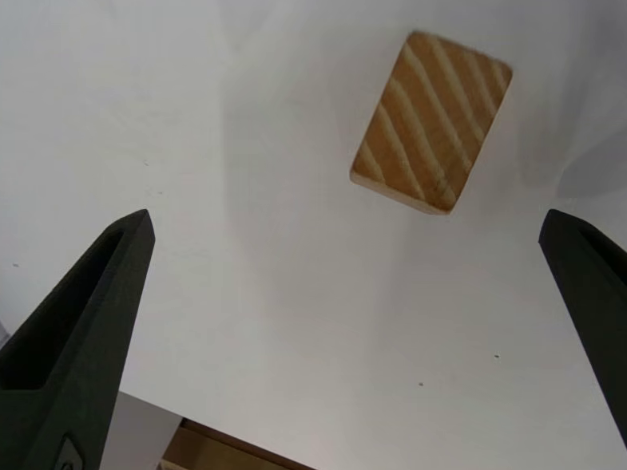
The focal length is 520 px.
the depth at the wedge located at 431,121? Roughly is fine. About 12 centimetres.
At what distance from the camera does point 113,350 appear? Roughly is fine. About 9 centimetres.
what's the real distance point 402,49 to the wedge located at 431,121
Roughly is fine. About 2 centimetres.
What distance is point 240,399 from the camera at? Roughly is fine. About 29 centimetres.
